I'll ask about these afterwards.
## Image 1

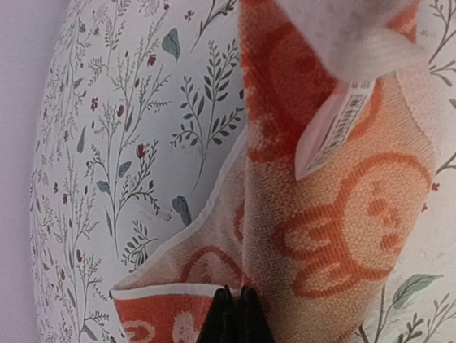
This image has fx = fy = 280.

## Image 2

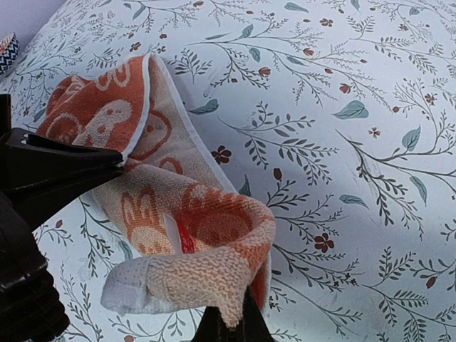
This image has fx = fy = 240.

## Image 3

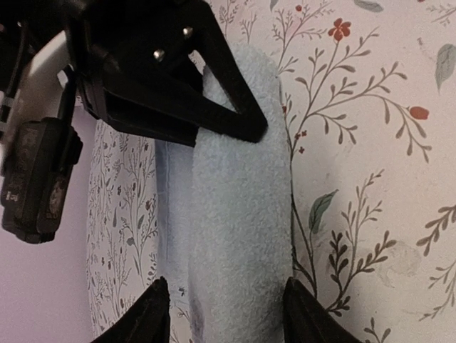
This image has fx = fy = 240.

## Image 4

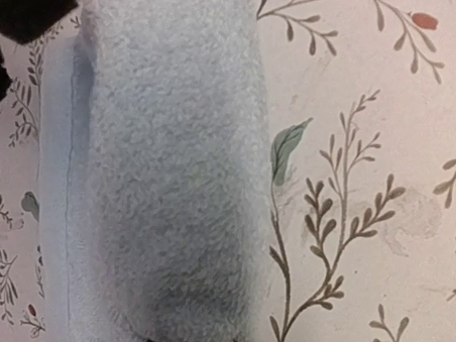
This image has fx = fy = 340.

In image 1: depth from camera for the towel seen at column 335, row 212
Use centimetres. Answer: Roughly 9.4 cm.
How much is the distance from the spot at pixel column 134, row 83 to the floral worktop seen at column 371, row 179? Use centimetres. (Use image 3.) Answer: Roughly 11.9 cm.
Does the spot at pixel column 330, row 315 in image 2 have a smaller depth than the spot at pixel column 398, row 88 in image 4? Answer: No.
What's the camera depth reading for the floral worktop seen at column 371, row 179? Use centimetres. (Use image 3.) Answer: Roughly 10.8 cm.
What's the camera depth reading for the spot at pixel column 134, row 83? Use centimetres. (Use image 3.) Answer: Roughly 9.1 cm.
